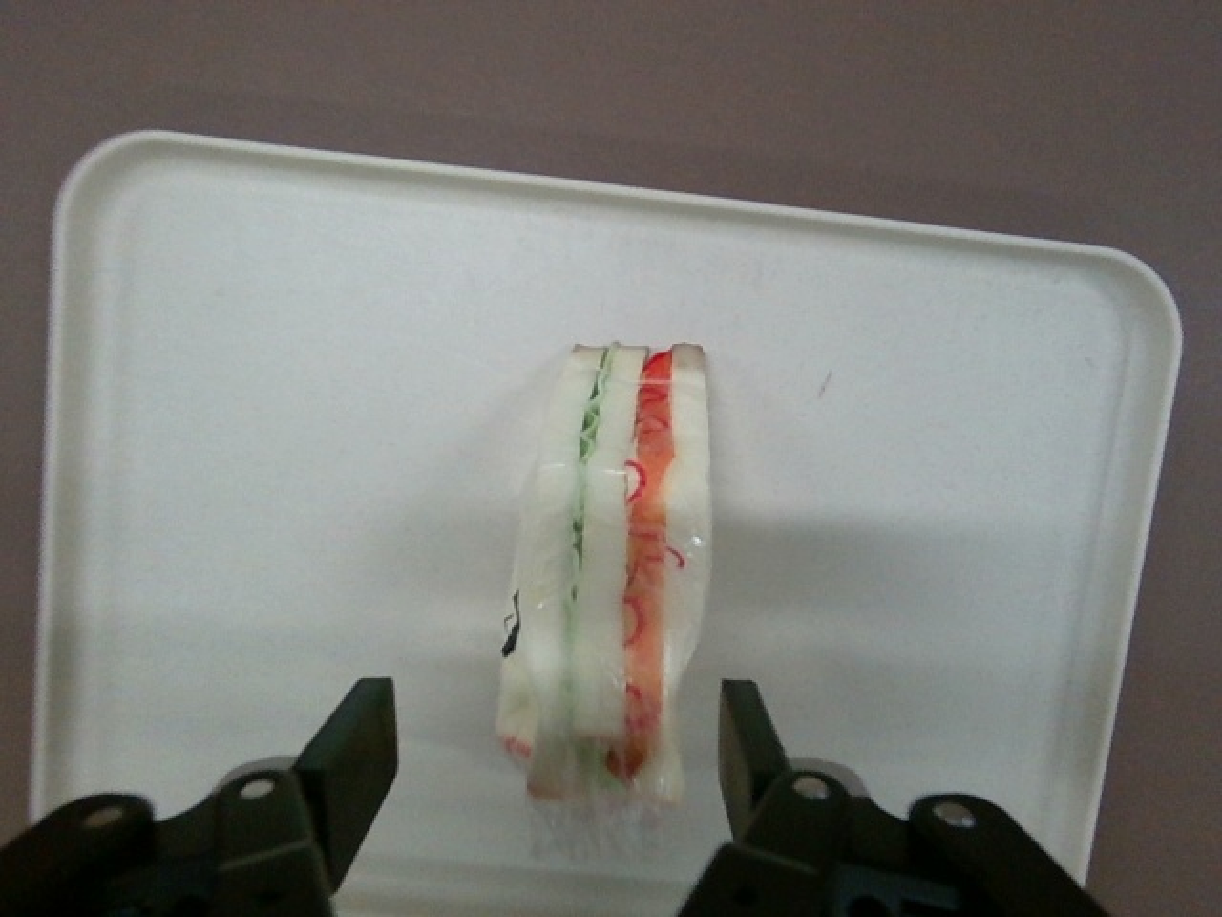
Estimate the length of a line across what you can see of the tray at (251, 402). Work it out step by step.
Real size ≈ 38.8 cm
Opposite edges: (45, 500), (1131, 628)
Apparent size = √((1131 − 45)² + (628 − 500)²) = 1094 px
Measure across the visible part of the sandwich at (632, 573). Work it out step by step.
Real size ≈ 4.9 cm
Opposite edges: (515, 557), (708, 584)
Apparent size = √((708 − 515)² + (584 − 557)²) = 195 px
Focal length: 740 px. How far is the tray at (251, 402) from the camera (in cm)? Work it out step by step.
Depth = focal length × real size ÷ apparent size = 740 × 38.8 ÷ 1094 = 26.2 cm
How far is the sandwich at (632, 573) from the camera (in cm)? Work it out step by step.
Depth = focal length × real size ÷ apparent size = 740 × 4.9 ÷ 195 = 18.6 cm
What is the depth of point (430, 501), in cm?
25.8
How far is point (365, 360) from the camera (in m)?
0.253
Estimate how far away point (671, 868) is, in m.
0.274
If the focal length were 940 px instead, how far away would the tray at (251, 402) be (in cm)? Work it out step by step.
Depth = focal length × real size ÷ apparent size = 940 × 38.8 ÷ 1094 = 33.3 cm
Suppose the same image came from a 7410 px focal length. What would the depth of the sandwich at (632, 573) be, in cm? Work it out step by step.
Depth = focal length × real size ÷ apparent size = 7410 × 4.9 ÷ 195 = 186.2 cm
